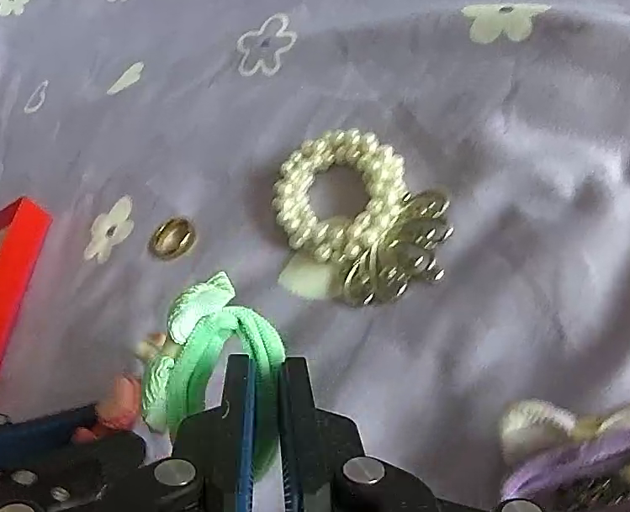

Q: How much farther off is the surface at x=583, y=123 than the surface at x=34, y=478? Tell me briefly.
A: Close to 3.3 centimeters.
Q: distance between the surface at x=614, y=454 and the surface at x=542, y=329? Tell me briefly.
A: Close to 4.8 centimeters.
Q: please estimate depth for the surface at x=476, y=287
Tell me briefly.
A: About 16.2 centimeters from the camera.
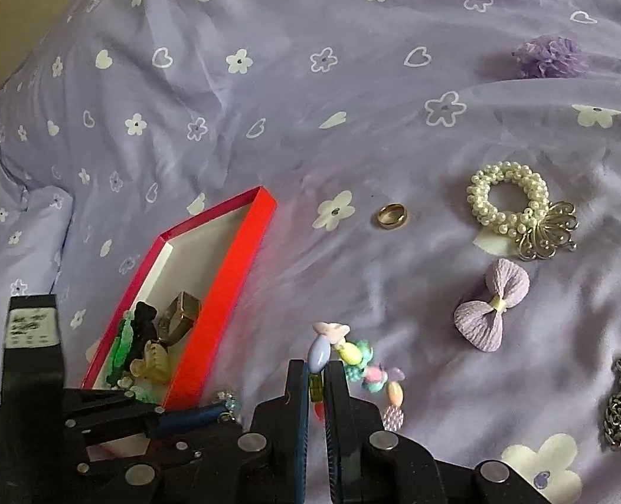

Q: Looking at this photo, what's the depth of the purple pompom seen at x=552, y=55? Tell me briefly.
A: Roughly 24.8 centimeters.
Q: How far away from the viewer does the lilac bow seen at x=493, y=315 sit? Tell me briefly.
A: Roughly 16.5 centimeters from the viewpoint.
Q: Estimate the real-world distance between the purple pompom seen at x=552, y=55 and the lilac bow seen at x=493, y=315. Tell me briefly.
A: Estimated: 26.9 centimeters.
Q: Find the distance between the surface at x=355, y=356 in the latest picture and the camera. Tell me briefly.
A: The depth is 13.0 centimeters.
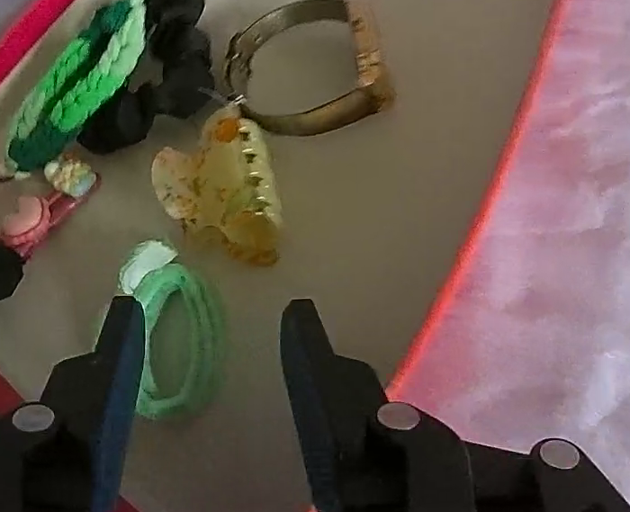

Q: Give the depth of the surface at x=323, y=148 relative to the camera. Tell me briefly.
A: Close to 17.2 centimeters.
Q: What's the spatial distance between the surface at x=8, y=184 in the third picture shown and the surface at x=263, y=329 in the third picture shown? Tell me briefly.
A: approx 12.4 centimeters
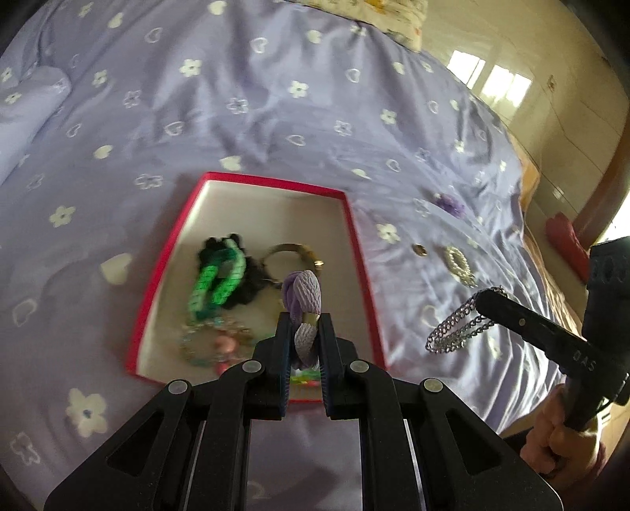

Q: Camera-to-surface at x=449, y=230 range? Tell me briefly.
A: The surface at x=449, y=230 sits about 43.3 centimeters away.
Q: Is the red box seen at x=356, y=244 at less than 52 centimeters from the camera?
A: yes
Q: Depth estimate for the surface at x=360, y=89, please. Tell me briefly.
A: Roughly 47.6 centimeters from the viewpoint.
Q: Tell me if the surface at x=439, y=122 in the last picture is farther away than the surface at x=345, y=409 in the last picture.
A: yes
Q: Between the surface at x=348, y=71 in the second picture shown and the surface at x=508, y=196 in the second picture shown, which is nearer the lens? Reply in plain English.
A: Going with the surface at x=508, y=196 in the second picture shown.
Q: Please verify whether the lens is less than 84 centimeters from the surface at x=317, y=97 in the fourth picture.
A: yes
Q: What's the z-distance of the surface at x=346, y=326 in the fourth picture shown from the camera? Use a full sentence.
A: The camera is 23.4 centimeters from the surface at x=346, y=326 in the fourth picture shown.
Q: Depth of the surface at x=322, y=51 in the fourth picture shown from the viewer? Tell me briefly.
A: Approximately 40.3 centimeters.
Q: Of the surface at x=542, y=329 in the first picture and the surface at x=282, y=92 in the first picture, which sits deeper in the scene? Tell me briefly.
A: The surface at x=282, y=92 in the first picture is farther.
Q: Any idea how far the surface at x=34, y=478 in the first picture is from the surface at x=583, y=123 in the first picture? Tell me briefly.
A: Somewhere around 22.6 centimeters.
